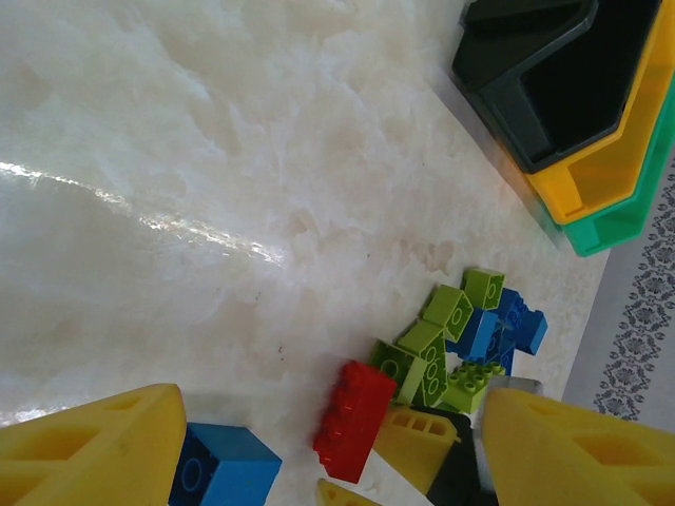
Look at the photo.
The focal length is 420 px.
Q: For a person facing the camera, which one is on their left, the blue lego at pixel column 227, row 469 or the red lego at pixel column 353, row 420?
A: The red lego
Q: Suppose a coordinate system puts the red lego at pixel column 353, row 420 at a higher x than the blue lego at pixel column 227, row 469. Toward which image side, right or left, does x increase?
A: Right
